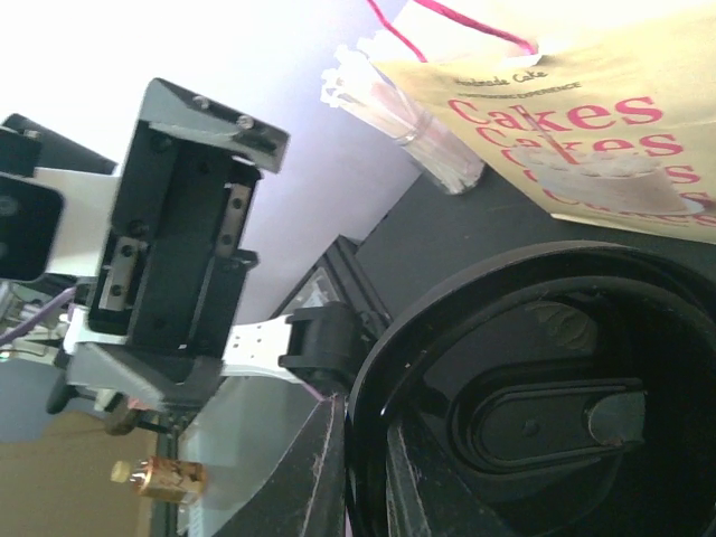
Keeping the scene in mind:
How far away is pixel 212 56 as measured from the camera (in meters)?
0.558

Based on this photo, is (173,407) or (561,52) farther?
(561,52)

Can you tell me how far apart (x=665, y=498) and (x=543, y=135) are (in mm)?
222

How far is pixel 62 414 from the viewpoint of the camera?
2.875m

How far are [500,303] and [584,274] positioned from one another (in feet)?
0.063

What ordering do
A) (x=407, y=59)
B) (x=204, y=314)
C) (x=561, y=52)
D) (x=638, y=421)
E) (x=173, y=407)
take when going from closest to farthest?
1. (x=638, y=421)
2. (x=173, y=407)
3. (x=561, y=52)
4. (x=204, y=314)
5. (x=407, y=59)

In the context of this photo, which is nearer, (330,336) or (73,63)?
(330,336)

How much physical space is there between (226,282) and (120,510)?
292.3 centimetres

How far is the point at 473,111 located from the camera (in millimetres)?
289

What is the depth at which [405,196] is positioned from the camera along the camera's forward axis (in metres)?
0.690

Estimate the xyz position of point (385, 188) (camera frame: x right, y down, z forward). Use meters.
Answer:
(0.054, -0.138, 0.743)

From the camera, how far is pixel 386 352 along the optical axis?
0.079m

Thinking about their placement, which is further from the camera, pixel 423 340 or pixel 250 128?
pixel 250 128

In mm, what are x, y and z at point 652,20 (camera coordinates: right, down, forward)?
(113, -94, 164)

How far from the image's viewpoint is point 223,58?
1.849 feet

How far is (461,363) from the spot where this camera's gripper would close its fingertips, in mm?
25

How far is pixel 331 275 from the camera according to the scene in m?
0.735

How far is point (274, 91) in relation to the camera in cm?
60.4

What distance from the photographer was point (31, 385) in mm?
2894

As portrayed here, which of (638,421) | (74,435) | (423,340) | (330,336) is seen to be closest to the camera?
(423,340)

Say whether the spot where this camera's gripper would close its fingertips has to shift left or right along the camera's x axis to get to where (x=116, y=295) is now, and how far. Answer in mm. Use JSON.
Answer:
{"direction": "left", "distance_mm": 115}

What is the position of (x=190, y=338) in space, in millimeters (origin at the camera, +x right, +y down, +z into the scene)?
(-82, 35, 220)

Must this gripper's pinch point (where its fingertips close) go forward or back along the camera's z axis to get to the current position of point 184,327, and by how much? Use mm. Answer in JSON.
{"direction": "forward", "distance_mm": 124}

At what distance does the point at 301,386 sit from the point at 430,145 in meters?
0.391

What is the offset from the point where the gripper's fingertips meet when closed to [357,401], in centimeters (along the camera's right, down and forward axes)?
(-0.2, -0.9, -1.5)

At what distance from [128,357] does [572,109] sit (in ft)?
0.802

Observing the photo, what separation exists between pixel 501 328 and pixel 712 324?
0.133 ft
